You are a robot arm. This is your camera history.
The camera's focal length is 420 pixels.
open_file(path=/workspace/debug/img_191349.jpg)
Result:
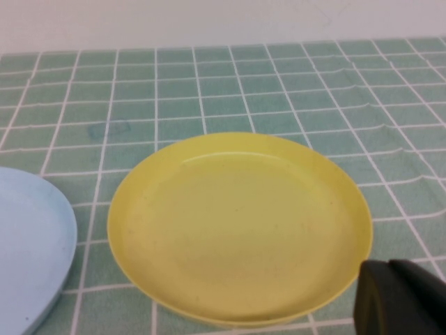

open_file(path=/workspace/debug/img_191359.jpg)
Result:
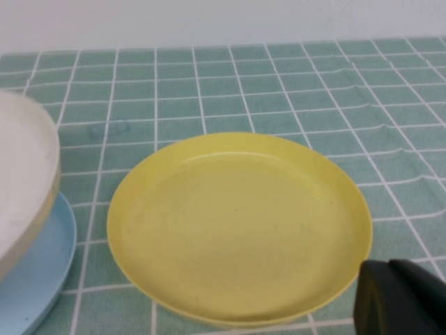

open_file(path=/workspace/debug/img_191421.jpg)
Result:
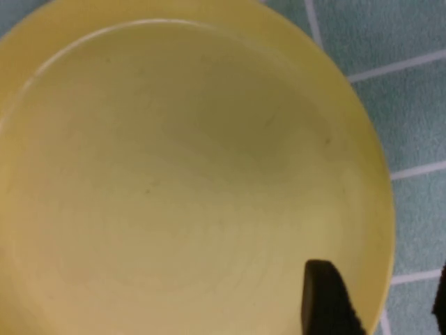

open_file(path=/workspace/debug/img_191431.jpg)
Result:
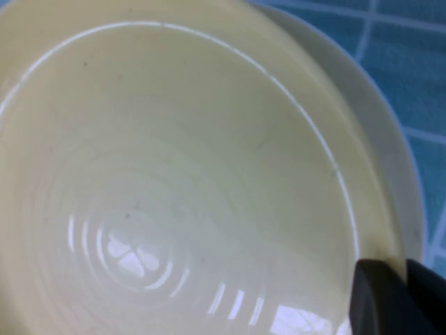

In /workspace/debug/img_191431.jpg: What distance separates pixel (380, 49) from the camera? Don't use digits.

eighteen centimetres

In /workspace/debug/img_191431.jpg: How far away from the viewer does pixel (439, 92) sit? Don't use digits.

eighteen centimetres

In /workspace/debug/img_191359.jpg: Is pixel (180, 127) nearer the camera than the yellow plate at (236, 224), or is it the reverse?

the yellow plate at (236, 224)

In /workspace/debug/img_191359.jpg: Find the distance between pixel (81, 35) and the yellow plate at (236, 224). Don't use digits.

thirty-two centimetres

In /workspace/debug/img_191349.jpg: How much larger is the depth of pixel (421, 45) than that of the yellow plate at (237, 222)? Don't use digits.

twenty-two centimetres

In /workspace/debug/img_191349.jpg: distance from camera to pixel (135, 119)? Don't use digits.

forty-two centimetres

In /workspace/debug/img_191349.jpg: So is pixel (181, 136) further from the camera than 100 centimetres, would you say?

no

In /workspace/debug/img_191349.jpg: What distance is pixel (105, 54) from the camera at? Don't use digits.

fifty-one centimetres

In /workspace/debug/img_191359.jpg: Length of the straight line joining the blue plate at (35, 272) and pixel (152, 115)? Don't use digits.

nineteen centimetres

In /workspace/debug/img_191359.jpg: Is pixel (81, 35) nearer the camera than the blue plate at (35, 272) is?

no

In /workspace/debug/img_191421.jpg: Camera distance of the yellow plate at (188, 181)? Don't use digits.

twenty centimetres

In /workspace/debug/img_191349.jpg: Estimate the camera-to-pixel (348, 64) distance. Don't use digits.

fifty centimetres

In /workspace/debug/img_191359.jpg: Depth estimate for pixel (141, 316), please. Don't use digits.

twenty-seven centimetres

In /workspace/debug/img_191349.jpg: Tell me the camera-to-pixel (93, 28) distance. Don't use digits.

fifty centimetres

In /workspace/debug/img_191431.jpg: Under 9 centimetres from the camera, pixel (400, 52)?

no

